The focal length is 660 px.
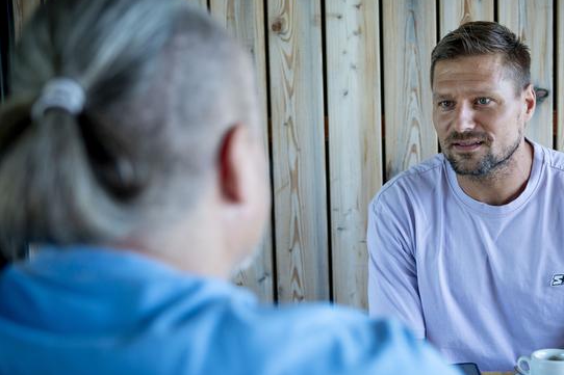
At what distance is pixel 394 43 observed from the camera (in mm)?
2295

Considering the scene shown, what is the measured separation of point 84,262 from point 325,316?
0.21m

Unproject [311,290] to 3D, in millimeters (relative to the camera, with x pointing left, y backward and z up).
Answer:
(-107, -2396, -373)

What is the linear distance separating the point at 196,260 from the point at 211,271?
1.0 inches

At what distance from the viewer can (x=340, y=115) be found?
91.6 inches

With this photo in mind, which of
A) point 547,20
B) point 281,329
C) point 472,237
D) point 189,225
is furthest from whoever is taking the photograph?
point 547,20

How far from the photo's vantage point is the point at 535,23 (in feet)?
7.39

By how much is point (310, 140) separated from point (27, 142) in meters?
1.79

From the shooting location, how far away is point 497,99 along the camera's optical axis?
6.19 feet

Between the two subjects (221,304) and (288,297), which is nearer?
(221,304)

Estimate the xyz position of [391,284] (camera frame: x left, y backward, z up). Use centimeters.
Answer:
(-31, -184, -27)

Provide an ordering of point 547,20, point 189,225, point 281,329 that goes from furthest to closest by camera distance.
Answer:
point 547,20 → point 189,225 → point 281,329

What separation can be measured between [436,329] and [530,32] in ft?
3.65

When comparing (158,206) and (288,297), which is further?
(288,297)

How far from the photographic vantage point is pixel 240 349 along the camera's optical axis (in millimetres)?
509

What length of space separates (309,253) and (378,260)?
525mm

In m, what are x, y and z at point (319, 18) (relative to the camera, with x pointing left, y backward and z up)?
(-0.13, -2.31, 0.59)

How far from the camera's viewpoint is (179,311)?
1.72ft

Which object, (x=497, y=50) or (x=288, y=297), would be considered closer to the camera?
(x=497, y=50)

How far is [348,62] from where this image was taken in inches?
90.9

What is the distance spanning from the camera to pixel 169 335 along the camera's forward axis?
50cm

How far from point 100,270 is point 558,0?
2126mm

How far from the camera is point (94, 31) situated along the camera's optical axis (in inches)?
23.2
